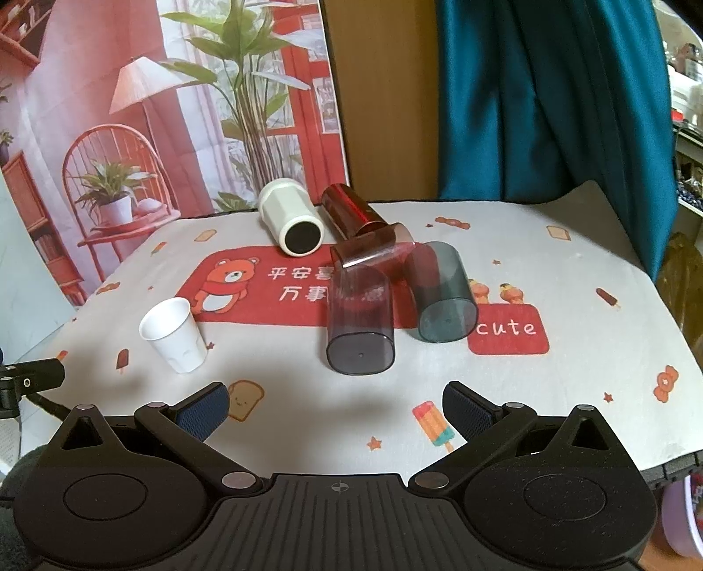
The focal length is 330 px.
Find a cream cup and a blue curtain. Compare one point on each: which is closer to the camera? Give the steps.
Cream cup: at (291, 222), depth ≈ 44.1 cm
Blue curtain: at (549, 97), depth ≈ 33.8 cm
Comparison: 33.8 < 44.1
Closer to the camera: blue curtain
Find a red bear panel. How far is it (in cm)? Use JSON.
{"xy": [229, 286], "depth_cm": 45.7}
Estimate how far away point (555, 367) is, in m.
0.276
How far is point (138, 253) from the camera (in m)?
0.609
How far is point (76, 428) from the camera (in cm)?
6.2
